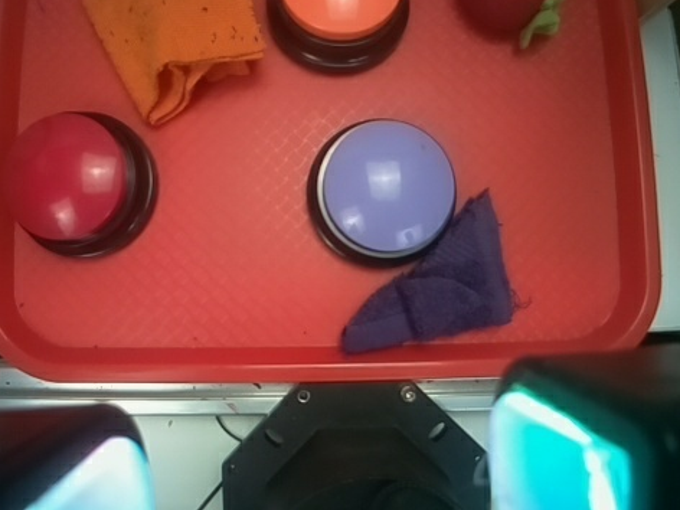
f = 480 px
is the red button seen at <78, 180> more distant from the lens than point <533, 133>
No

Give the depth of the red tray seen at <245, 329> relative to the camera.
About 29.1 centimetres

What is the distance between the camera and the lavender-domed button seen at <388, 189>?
About 26.9 centimetres

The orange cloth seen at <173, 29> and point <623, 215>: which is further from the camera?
Point <623, 215>

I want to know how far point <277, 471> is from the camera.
About 26.3 centimetres

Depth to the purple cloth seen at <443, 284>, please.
About 27.5 centimetres

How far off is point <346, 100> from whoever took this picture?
About 30.6 centimetres

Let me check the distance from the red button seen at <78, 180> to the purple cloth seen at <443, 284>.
About 21.6 centimetres

